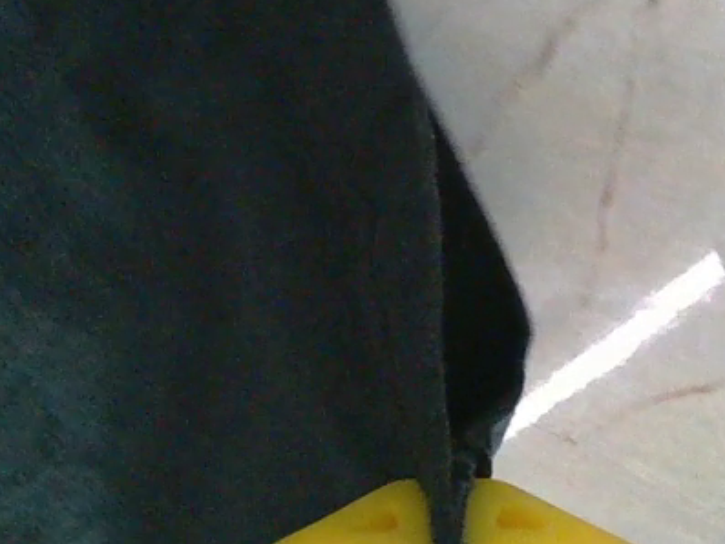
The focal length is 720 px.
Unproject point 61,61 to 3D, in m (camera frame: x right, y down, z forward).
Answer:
(-0.053, -0.037, 0.131)

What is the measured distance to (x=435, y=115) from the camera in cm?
11.9

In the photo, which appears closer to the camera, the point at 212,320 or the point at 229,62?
the point at 229,62

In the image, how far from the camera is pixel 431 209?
0.11 meters

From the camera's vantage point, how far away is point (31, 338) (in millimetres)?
158

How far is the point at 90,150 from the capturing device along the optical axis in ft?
0.45

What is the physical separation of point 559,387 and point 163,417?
0.272 ft

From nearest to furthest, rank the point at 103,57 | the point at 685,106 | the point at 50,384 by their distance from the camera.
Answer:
the point at 685,106, the point at 103,57, the point at 50,384

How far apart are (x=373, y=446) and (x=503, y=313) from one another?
3.6 cm

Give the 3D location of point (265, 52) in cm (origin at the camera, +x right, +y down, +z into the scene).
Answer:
(-1.6, -3.7, 12.1)

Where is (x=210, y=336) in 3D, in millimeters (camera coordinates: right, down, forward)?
(-29, 13, 145)

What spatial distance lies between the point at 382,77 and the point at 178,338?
0.07 meters

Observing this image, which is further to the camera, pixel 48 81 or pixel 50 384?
pixel 50 384

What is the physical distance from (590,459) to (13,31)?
0.13 metres

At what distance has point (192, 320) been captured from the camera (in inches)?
5.72

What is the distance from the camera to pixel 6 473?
17.5 cm

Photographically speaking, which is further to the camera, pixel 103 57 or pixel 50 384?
pixel 50 384

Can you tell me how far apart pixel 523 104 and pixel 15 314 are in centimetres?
11.2

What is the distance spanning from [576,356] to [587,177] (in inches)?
1.38

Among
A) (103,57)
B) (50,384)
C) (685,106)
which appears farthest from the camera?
(50,384)

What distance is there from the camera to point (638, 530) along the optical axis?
5.72 inches

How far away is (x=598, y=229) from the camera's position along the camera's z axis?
12.0cm

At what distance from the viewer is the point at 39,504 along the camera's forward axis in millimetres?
177
